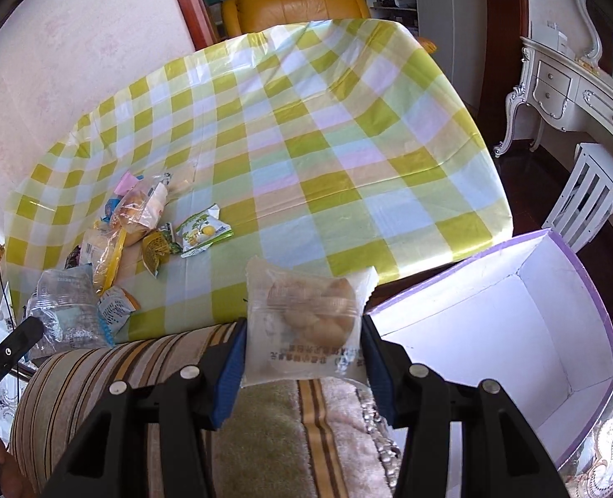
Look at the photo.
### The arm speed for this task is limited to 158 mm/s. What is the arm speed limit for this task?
158 mm/s

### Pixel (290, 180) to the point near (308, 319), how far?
~0.23 meters.

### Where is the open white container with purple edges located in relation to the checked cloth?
The open white container is next to the checked cloth, on its right side toward the front.

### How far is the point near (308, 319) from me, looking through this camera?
~0.11 meters.

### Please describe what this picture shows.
A black two-fingered gripper holds a clear package of round brown items in front of a table with a checked cloth and a pile of assorted packets, with an open white box to the right.

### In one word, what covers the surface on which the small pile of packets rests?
Tablecloth

